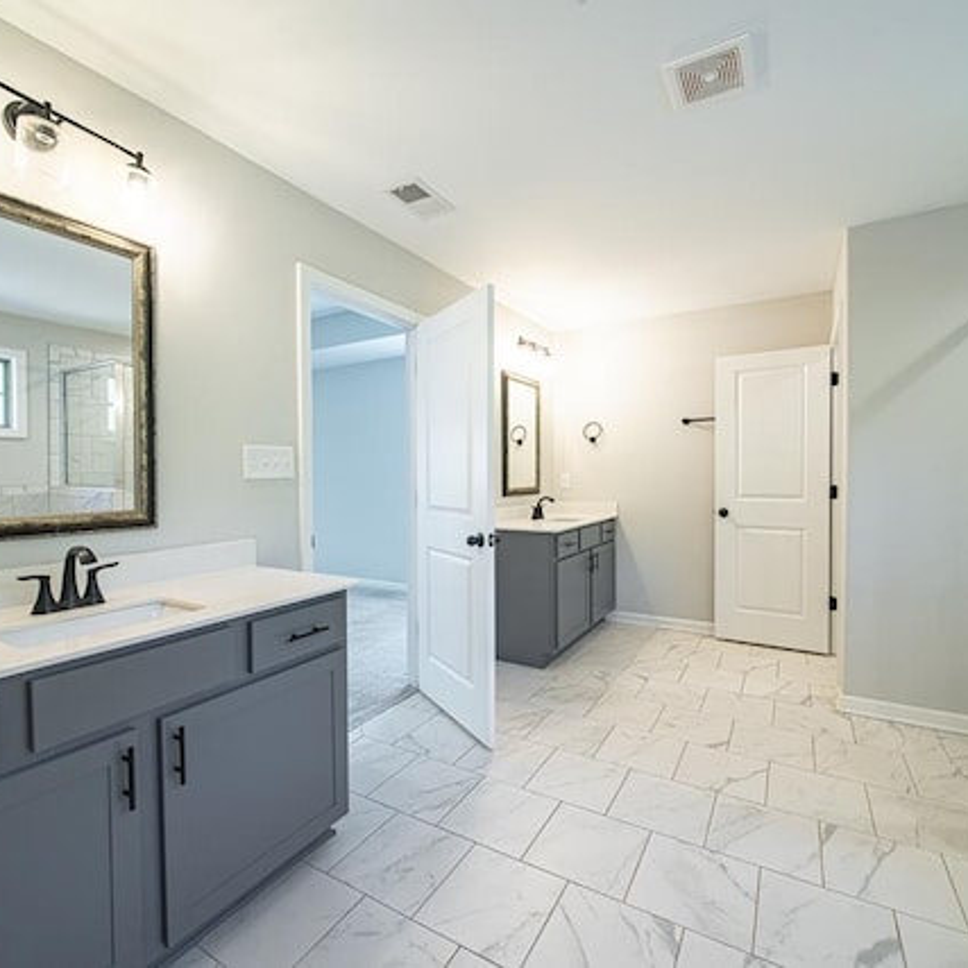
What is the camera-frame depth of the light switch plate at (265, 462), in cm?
214.5
